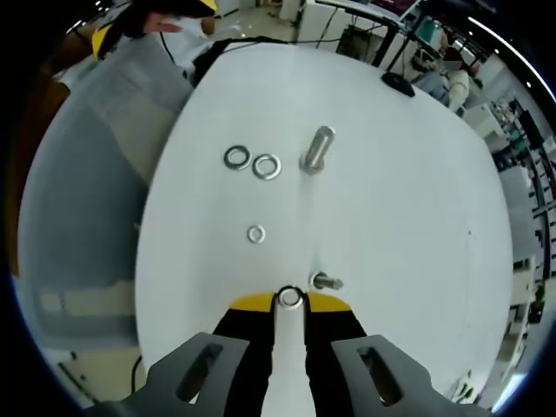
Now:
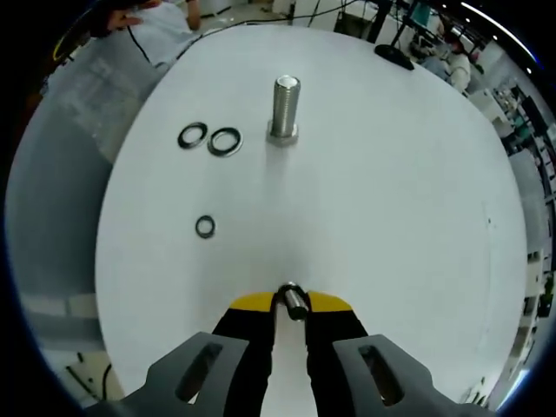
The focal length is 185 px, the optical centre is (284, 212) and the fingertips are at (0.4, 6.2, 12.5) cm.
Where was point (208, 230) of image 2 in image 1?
[258, 237]
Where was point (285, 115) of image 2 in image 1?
[318, 153]
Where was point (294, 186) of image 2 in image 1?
[321, 206]
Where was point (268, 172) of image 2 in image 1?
[302, 195]
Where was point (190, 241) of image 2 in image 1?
[241, 245]
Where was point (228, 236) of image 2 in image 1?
[273, 242]
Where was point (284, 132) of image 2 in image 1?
[314, 164]
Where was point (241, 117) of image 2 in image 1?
[277, 144]
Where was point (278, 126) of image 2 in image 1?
[310, 159]
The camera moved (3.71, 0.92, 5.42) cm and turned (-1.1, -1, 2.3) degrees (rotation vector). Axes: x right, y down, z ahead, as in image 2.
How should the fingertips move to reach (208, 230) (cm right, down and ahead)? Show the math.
Match in image 1: (258, 237)
Lens distortion: too large to triangulate
Depth by eye ≈ 14.0 cm
Right of the camera ≈ -6.2 cm
Down from the camera ≈ 1.5 cm
Offset = (right, down, depth) − fingertips = (-6.2, 1.5, 14.0) − (0.4, 6.2, 12.5) = (-6.6, -4.7, 1.5) cm
Would closing now pinch that exact spot? no
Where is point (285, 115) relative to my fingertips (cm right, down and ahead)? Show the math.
Match in image 1: (318, 153)
Lens distortion: too large to triangulate
Depth by eye ≈ 13.4 cm
Right of the camera ≈ 0.1 cm
Down from the camera ≈ -7.8 cm
Offset = (right, down, depth) − fingertips = (0.1, -7.8, 13.4) − (0.4, 6.2, 12.5) = (-0.3, -14.0, 0.9) cm
Would closing now pinch that exact spot? no
